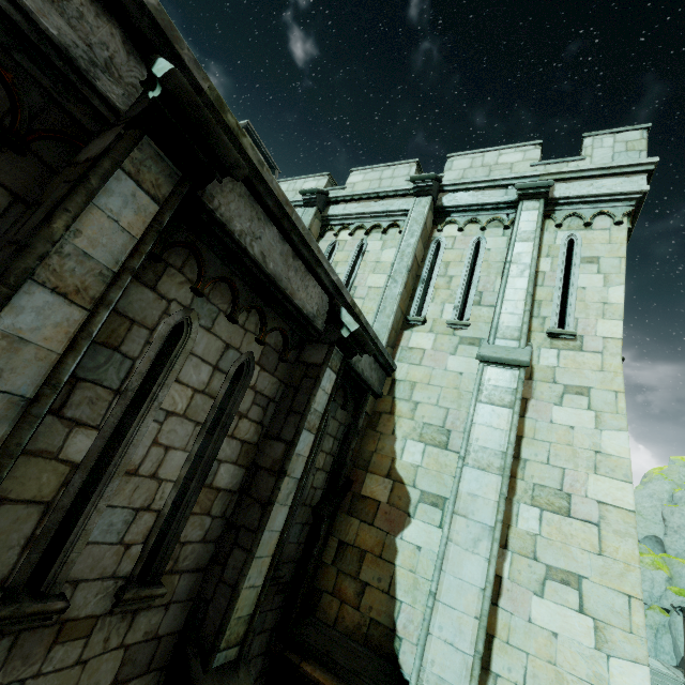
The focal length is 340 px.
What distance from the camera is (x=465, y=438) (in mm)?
5773

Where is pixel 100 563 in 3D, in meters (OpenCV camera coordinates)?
(-2.08, 1.90, 2.95)

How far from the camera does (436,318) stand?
7.86 m

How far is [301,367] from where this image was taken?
488 cm

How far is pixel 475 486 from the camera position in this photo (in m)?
5.36

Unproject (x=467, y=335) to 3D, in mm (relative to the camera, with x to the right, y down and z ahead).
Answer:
(2681, -150, 7363)

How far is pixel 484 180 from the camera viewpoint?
8.73 meters

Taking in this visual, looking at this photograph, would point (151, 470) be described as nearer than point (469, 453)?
Yes

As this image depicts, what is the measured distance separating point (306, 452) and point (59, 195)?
12.3 feet

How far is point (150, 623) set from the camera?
11.3ft

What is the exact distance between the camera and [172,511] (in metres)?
3.64

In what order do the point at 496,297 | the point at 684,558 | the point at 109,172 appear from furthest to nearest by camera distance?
the point at 684,558 → the point at 496,297 → the point at 109,172

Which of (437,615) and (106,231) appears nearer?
(106,231)

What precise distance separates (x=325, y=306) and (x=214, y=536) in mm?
3274

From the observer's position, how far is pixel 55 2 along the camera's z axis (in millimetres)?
2104

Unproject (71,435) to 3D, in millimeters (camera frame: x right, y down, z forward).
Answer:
(-2092, 714, 2641)

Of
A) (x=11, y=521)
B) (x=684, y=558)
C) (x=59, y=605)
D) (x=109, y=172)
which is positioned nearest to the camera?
(x=109, y=172)

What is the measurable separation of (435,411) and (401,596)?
3.10 meters

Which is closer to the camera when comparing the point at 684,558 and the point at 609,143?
the point at 609,143

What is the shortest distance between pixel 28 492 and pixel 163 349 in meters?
1.47

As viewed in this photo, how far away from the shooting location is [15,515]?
7.89ft

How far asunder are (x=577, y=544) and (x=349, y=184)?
10.7m

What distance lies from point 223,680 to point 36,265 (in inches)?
172
